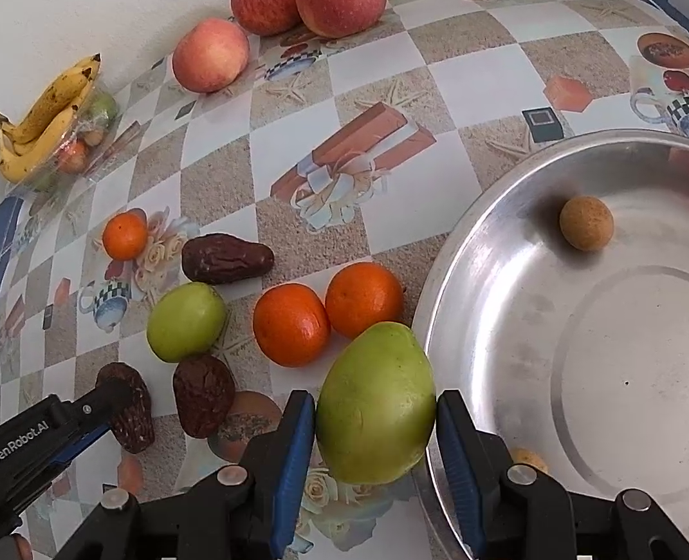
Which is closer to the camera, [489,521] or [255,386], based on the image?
[489,521]

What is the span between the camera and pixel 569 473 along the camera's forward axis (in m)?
0.135

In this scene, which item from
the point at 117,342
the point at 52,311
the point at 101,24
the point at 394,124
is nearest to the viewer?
the point at 394,124

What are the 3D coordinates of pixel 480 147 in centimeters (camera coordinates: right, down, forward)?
(7.5, -7.5, 20.4)

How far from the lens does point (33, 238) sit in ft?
1.290

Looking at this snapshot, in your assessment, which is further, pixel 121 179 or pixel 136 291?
pixel 121 179

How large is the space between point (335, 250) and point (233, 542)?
171 millimetres

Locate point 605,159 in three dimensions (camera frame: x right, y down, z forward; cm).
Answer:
(12.3, -6.0, 15.2)

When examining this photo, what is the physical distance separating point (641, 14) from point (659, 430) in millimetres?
302

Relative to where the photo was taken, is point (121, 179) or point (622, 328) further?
point (121, 179)

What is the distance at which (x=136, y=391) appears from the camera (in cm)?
21.6

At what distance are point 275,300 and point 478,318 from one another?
0.092 m

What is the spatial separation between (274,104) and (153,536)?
283 mm

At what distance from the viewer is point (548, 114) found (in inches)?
7.72

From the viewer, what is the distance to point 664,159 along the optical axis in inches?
5.55

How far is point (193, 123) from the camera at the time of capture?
312 mm

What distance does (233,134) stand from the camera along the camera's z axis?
0.915 ft

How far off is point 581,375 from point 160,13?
54.8cm

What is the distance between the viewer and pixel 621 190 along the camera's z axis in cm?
15.8

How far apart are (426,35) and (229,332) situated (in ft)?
0.821

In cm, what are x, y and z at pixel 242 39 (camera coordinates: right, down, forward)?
(-9.5, -21.7, 30.1)

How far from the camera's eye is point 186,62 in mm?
289

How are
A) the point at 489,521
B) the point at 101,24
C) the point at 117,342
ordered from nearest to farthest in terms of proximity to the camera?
the point at 489,521
the point at 117,342
the point at 101,24
